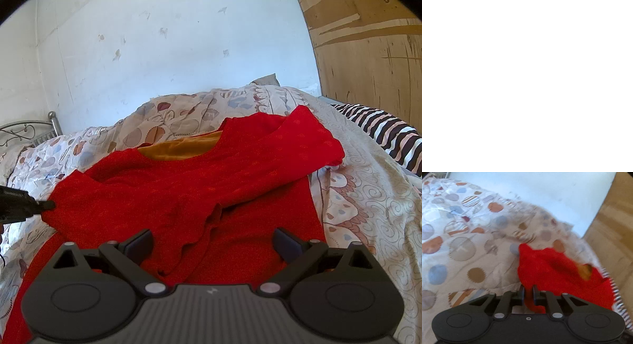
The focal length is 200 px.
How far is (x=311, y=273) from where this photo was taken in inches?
2.64

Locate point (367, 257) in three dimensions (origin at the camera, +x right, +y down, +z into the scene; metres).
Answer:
(0.069, 0.032, 0.063)

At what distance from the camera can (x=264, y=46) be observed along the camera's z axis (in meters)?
1.040

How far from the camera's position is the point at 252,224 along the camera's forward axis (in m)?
0.154

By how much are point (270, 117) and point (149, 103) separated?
1.386ft

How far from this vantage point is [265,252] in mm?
122

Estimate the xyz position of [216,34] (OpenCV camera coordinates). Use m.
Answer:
(0.019, -0.994, 1.035)

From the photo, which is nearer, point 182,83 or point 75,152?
point 75,152

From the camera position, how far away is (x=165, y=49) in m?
1.110

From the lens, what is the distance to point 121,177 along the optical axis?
0.303 m

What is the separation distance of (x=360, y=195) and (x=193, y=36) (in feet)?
4.523

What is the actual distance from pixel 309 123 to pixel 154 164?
248 mm

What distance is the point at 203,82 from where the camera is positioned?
1.218 meters

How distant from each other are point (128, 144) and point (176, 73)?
39.11 inches

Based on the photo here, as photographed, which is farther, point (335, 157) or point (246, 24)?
point (246, 24)

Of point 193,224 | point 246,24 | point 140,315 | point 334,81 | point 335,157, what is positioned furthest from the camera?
point 246,24

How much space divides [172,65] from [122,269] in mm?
1419

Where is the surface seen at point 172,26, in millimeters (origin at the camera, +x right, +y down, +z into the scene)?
(-279, -1092, 1014)

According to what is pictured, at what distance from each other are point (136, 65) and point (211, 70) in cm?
56.3

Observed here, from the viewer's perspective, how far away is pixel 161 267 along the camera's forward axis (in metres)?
0.122

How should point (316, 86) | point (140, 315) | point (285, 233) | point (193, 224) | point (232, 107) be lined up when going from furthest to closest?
point (316, 86) > point (232, 107) > point (193, 224) > point (285, 233) > point (140, 315)

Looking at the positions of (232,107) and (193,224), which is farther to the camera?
(232,107)

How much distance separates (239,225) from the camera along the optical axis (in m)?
0.156
